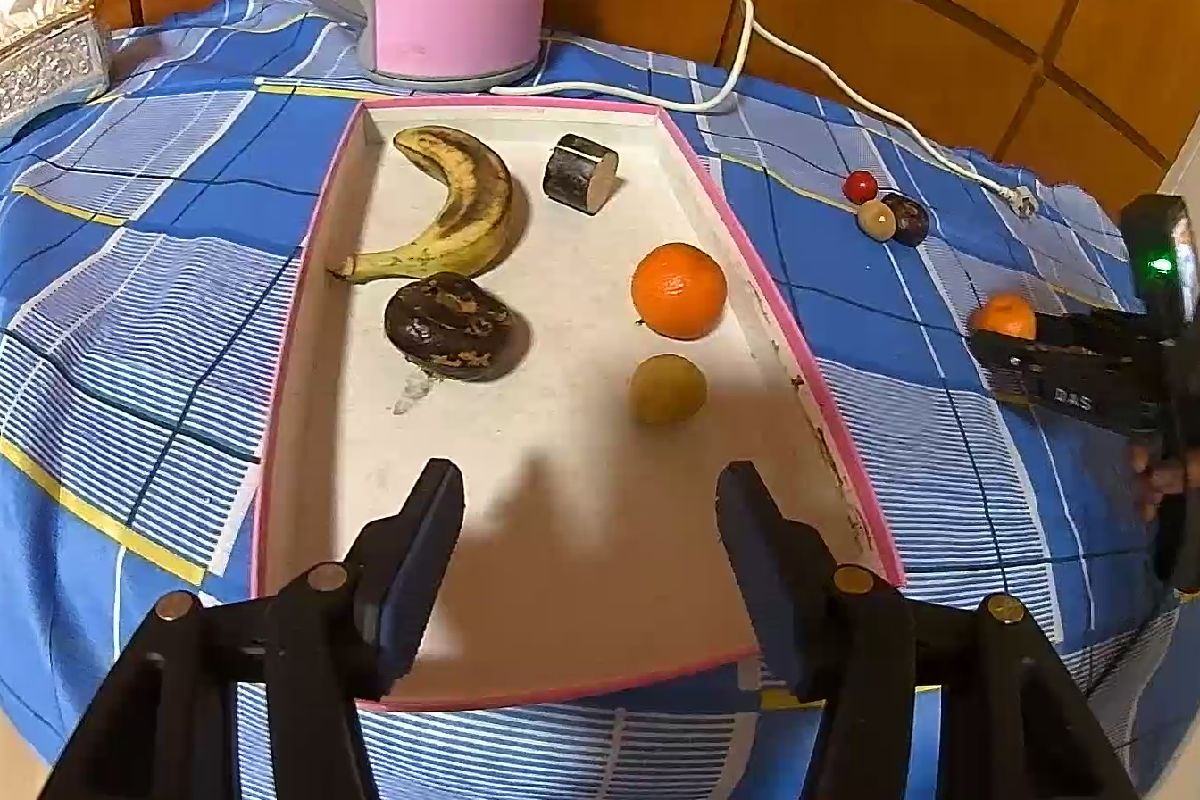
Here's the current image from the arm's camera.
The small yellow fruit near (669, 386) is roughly 28 millimeters across.
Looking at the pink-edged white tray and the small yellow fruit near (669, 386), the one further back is the small yellow fruit.
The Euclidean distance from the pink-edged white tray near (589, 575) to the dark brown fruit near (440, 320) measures 96 millimeters.
